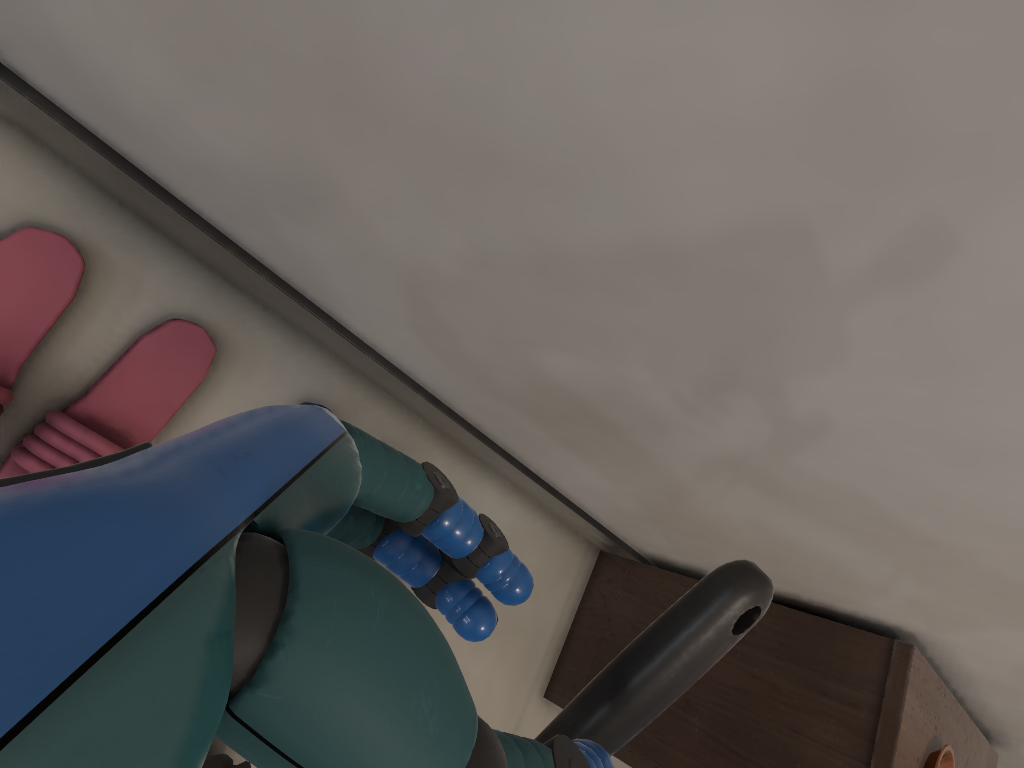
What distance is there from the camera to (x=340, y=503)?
0.112 metres

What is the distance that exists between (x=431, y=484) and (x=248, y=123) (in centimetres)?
32.5

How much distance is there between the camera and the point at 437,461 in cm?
83.7

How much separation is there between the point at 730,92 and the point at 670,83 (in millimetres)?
23

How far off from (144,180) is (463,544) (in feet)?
1.698

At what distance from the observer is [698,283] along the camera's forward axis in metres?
0.320

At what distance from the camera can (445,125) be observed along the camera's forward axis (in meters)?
0.298

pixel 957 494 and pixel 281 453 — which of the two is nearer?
pixel 281 453

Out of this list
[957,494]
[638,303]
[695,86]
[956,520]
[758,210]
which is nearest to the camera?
[695,86]

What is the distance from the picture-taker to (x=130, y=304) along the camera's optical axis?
0.583m

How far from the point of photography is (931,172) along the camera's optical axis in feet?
0.689

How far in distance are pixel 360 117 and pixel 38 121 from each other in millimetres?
366

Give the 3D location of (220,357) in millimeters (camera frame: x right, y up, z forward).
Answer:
(-321, 29, 641)

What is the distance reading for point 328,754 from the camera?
0.250 ft

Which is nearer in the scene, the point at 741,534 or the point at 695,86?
the point at 695,86

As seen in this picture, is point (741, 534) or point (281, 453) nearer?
point (281, 453)

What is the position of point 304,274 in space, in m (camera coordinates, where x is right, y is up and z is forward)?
(-0.201, 0.106, 0.563)

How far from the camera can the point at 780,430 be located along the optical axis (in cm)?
42.3

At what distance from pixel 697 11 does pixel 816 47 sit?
0.134 feet

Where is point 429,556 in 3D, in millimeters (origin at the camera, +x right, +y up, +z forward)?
(-26, -54, 182)

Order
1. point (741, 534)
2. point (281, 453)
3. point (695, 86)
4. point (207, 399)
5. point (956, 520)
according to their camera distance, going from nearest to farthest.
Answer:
point (281, 453)
point (695, 86)
point (956, 520)
point (207, 399)
point (741, 534)

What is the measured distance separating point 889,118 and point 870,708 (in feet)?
2.535

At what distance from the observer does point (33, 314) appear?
0.516 m
